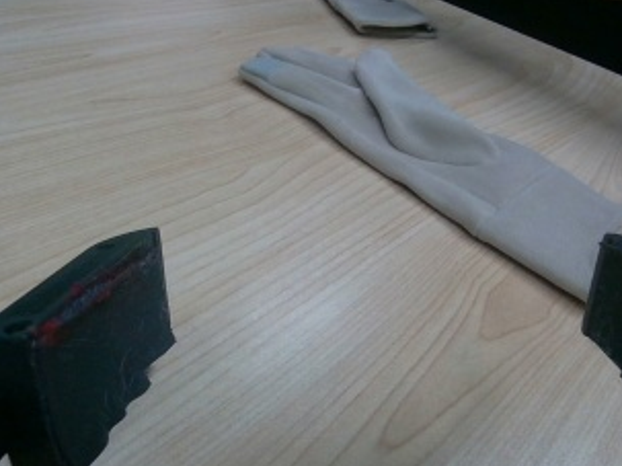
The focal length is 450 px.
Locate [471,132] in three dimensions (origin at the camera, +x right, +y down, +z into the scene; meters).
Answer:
(0.093, -0.058, 0.253)

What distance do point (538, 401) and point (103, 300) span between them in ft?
0.459

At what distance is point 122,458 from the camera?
120 millimetres

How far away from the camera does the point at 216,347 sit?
148 mm

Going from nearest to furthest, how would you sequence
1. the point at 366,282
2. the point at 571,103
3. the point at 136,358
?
the point at 136,358 → the point at 366,282 → the point at 571,103

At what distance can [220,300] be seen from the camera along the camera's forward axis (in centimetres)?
16.1

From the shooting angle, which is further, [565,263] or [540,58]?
[540,58]

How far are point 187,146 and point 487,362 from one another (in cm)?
17.1

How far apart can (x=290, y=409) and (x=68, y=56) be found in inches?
10.46

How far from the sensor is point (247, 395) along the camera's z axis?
13.7 centimetres

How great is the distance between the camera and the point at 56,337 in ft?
0.202

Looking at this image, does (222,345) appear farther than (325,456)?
Yes

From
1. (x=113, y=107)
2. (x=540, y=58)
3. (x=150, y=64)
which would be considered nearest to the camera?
(x=113, y=107)

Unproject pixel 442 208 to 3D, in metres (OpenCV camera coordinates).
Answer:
(0.065, -0.012, 0.216)

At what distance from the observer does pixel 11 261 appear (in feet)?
0.536

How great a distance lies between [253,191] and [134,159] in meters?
0.060

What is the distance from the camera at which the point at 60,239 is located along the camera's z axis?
17.4 centimetres

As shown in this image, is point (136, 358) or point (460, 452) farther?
point (460, 452)

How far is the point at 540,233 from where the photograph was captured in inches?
8.36

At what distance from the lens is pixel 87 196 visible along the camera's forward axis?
0.633 feet

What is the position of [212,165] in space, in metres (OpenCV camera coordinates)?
(-0.048, -0.033, 0.220)

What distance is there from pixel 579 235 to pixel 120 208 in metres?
0.215

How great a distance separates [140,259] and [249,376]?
0.073m
